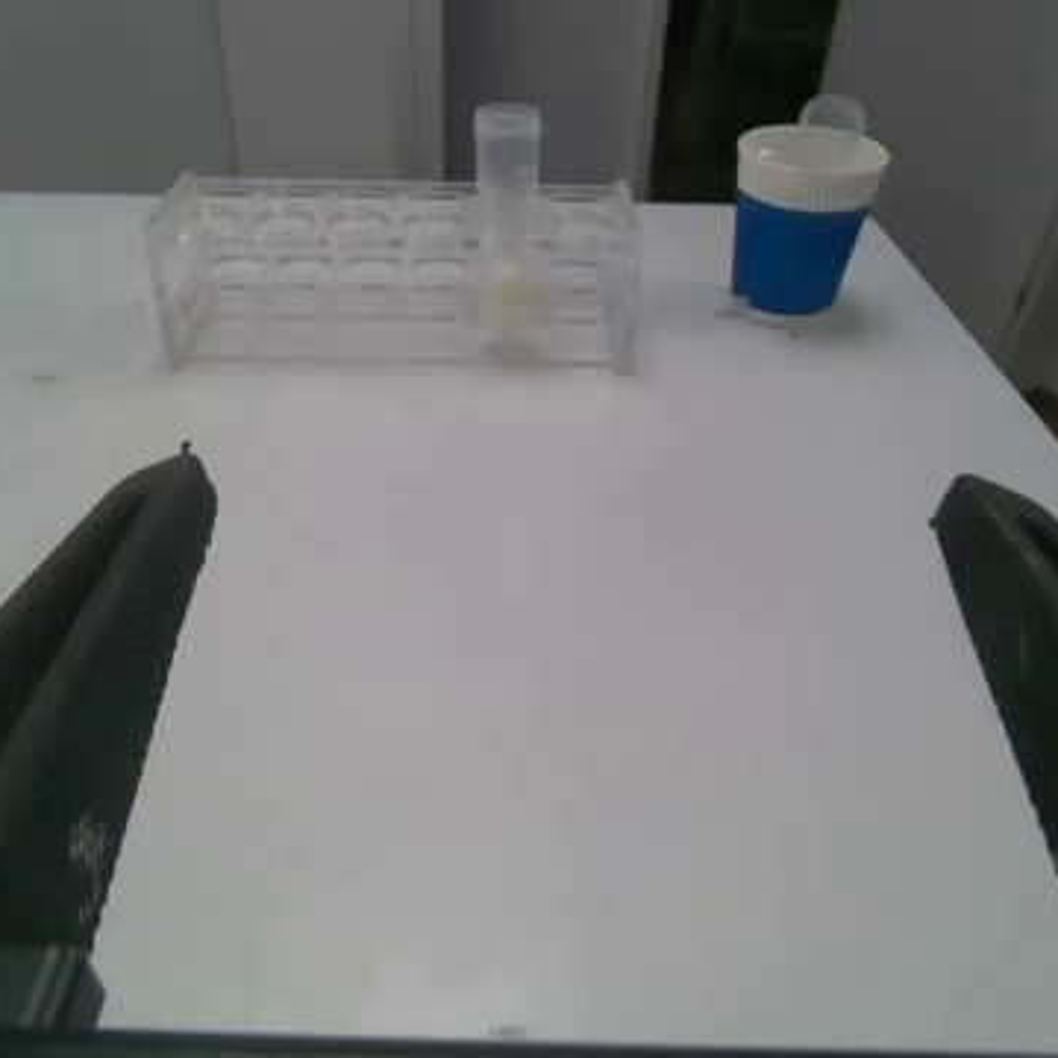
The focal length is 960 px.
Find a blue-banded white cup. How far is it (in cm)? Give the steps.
Location: (812, 166)
Endpoints: (806, 314), (815, 126)
Size in the image = √((815 − 806)² + (314 − 126)²) = 188 px
Real size ≈ 9.6 cm
Distance from the camera = focal length × real size / size in the image = 960 × 9.6 / 188 = 49.0 cm
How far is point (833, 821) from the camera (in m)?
0.29
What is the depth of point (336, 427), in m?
0.45
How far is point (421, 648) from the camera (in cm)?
34.0
